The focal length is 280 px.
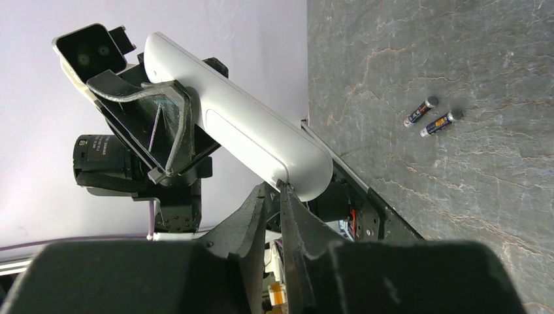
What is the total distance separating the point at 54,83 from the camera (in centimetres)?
58.2

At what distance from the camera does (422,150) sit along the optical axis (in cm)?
27.6

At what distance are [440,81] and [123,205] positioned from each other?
2.410ft

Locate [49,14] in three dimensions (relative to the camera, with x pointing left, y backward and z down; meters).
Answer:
(0.432, -0.536, -0.273)

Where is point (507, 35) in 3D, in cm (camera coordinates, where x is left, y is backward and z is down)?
(-15.0, -18.1, -7.9)

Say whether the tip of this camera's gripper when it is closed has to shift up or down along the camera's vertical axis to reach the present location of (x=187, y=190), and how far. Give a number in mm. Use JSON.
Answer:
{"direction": "down", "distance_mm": 22}

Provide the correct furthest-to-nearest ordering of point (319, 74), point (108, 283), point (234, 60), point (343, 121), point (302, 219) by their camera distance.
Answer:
1. point (234, 60)
2. point (319, 74)
3. point (343, 121)
4. point (302, 219)
5. point (108, 283)

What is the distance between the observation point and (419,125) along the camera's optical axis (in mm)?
276

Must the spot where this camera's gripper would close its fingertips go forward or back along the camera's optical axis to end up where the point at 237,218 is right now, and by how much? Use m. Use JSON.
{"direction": "back", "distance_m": 0.052}

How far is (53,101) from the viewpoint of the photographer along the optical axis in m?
0.594

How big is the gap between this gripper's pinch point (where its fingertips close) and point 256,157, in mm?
20

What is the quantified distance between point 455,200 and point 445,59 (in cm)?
12.0

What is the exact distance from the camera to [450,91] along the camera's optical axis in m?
0.232

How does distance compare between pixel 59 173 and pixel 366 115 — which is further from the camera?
pixel 59 173

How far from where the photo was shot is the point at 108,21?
55.5 centimetres

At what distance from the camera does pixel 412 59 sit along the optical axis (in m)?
0.275

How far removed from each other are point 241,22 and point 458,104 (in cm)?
49.6

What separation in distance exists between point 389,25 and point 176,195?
307 mm

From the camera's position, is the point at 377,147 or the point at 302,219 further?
the point at 377,147

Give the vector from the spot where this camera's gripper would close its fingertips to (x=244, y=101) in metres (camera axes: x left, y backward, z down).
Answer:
(0.016, -0.002, -0.048)

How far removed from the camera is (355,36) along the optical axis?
0.383 metres

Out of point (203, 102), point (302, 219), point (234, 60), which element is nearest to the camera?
point (302, 219)

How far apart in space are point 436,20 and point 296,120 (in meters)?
0.479

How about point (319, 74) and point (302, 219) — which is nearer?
point (302, 219)

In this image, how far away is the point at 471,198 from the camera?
0.224 m

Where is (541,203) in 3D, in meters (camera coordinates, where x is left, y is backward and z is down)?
(-0.164, -0.173, 0.029)

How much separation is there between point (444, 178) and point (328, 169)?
0.167 m
